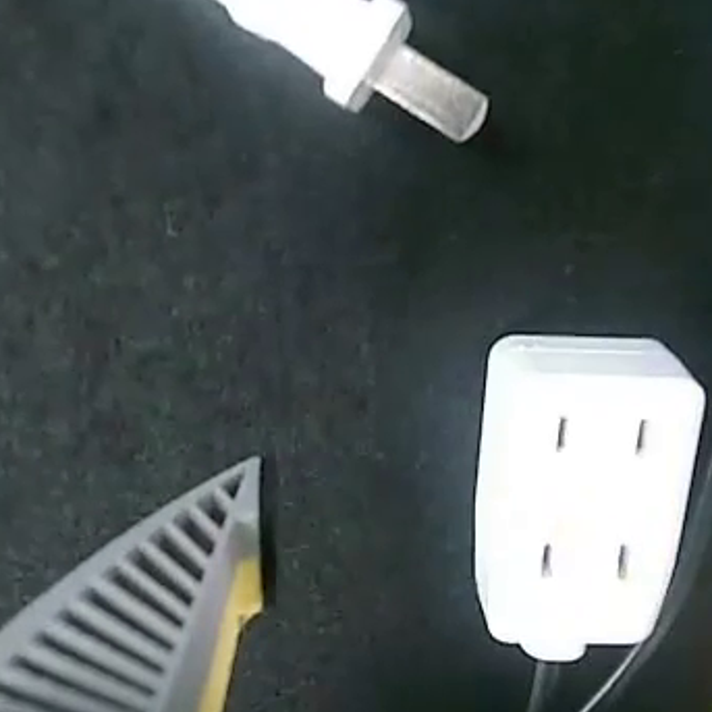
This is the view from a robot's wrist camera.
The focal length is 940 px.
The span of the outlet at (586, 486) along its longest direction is 5 cm.
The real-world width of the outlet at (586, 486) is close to 3 cm.
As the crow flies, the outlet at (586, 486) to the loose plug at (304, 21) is 8 cm.
